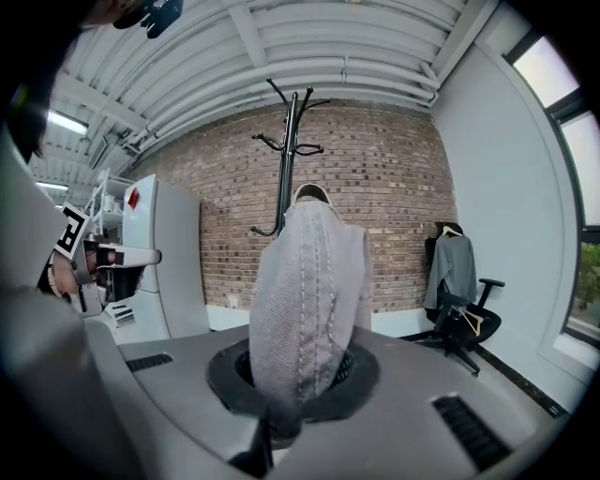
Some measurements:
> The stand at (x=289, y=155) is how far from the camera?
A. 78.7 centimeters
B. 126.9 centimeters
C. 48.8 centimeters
C
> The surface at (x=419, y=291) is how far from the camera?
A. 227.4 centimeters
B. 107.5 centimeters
B
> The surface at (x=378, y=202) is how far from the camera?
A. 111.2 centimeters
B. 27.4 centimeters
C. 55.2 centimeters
A
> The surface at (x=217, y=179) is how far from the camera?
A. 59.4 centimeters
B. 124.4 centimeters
B
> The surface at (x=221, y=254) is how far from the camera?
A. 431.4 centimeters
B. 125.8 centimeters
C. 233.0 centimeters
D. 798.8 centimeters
B
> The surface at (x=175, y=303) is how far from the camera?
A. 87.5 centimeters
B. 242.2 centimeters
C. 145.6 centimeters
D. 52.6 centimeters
A
